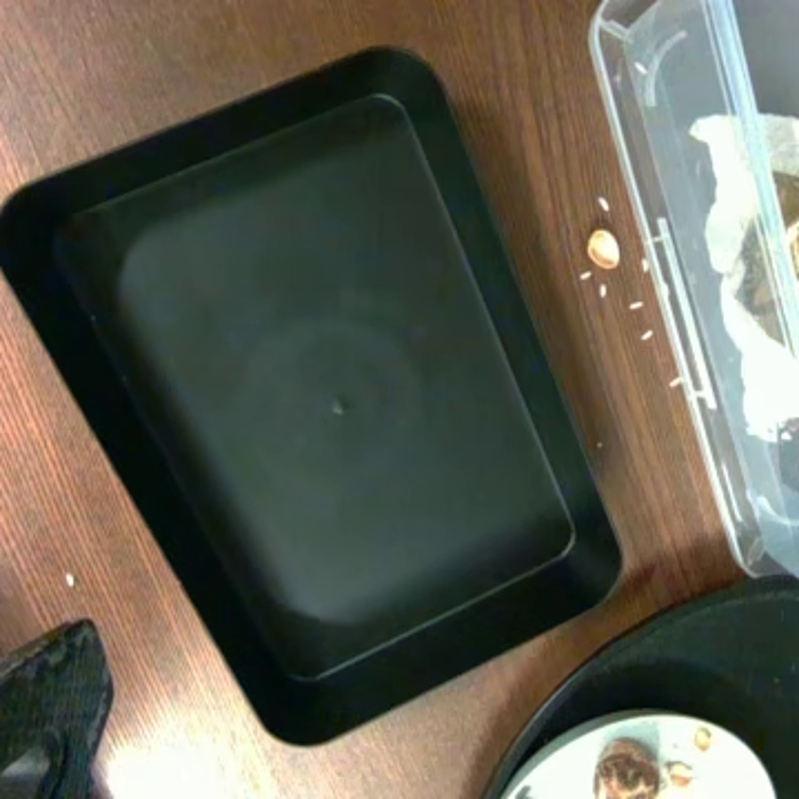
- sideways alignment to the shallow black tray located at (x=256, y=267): 9.5 centimetres to the left
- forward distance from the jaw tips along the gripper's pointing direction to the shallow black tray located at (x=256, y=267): 25.2 centimetres
